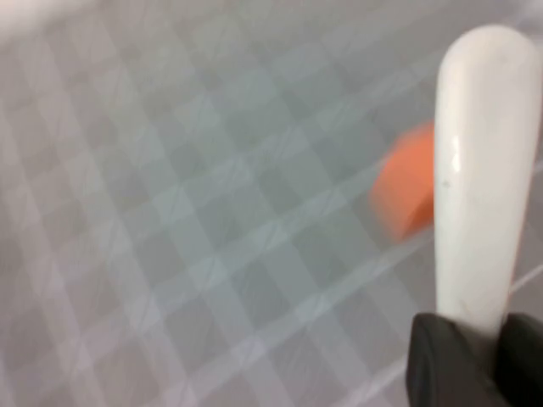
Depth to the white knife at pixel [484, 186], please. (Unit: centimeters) roughly 9.0 cm
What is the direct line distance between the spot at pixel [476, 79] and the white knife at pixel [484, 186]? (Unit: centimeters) roughly 1.8 cm
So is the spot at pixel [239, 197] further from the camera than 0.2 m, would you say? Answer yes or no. yes
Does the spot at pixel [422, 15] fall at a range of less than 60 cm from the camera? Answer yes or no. yes
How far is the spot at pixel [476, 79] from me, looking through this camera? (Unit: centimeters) roughly 8.5 cm
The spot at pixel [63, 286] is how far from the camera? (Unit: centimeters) roughly 30.4 cm
